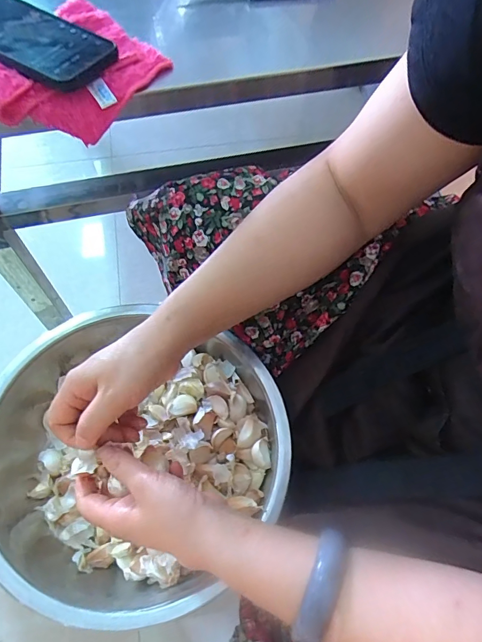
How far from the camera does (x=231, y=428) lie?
0.392 meters

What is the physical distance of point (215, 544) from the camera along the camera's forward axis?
0.247m

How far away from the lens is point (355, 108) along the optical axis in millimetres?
475

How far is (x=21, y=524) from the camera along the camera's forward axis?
386mm

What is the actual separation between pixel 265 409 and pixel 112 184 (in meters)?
0.335

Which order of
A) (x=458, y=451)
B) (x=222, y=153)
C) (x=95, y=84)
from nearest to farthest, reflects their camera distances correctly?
(x=458, y=451)
(x=95, y=84)
(x=222, y=153)

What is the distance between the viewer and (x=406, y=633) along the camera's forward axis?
0.688ft

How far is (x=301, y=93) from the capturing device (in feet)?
1.400

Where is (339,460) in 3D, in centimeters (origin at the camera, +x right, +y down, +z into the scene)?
(9.7, 14.0, 38.5)

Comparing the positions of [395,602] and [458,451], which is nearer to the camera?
[395,602]

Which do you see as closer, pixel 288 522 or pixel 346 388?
pixel 288 522

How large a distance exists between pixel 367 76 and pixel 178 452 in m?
0.420

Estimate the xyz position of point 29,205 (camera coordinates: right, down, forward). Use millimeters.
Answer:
(-255, -135, 486)

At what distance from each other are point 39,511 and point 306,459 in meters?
0.282

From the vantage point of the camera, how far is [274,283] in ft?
1.153

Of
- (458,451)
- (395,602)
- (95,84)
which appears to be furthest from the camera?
(95,84)

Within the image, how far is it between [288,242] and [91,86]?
215 millimetres

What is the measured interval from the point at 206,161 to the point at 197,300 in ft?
0.924

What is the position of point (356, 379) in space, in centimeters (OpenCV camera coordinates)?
(11.3, 6.0, 39.2)

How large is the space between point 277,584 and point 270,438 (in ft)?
0.545

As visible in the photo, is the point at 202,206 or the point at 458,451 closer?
the point at 458,451

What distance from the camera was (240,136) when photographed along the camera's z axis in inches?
18.99

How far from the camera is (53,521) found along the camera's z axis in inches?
14.92
